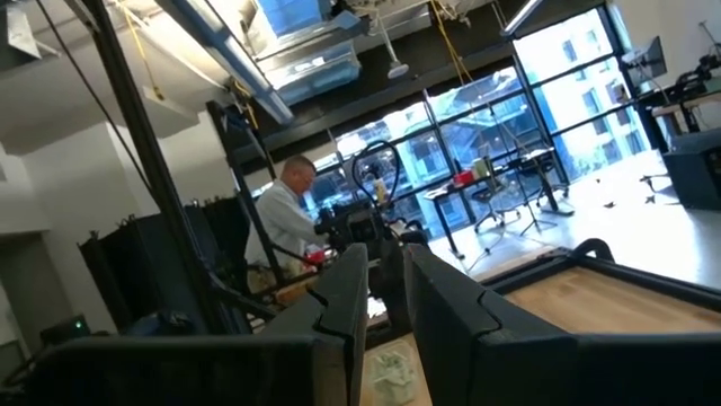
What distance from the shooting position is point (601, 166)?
14.622ft

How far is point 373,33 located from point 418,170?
170.8 centimetres

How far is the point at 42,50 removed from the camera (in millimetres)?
2614

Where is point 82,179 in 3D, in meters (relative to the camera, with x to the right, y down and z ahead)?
(-2.659, -0.196, 3.533)

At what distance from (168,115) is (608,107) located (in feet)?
16.793

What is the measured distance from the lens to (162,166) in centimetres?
69.0

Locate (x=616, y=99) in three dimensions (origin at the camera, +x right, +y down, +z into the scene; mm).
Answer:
(3151, -1213, 4401)

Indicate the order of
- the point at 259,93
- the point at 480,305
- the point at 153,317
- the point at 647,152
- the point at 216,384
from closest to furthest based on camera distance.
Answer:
the point at 216,384, the point at 480,305, the point at 153,317, the point at 259,93, the point at 647,152

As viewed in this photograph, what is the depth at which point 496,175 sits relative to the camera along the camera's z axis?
4177 millimetres

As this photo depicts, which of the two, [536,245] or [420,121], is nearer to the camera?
[536,245]

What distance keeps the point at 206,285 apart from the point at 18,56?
9.892 ft

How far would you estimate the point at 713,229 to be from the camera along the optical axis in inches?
92.54

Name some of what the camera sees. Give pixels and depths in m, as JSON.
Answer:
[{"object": "person", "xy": [286, 220], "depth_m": 1.881}]

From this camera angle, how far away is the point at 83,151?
353.7 centimetres

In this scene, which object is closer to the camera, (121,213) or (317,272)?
(317,272)

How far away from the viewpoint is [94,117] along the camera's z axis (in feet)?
11.634

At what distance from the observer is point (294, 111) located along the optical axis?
4.686 meters

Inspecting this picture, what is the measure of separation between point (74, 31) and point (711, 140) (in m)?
4.633
